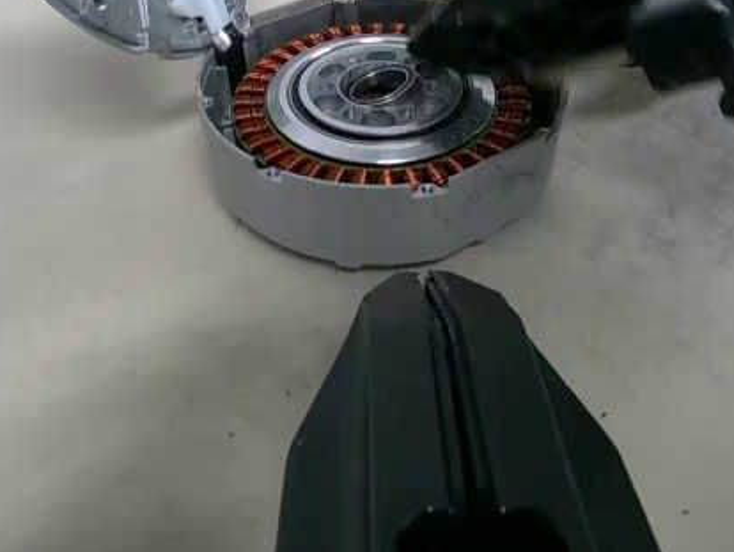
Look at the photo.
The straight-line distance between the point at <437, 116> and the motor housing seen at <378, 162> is two centimetres.
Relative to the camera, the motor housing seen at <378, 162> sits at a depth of sixteen centimetres.
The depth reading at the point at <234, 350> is fifteen centimetres.
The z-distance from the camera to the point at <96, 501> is thirteen centimetres.
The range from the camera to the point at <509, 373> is seven centimetres.
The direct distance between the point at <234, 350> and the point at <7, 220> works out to eight centimetres.
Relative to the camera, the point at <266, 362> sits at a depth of fifteen centimetres.
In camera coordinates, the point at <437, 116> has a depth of seventeen centimetres.
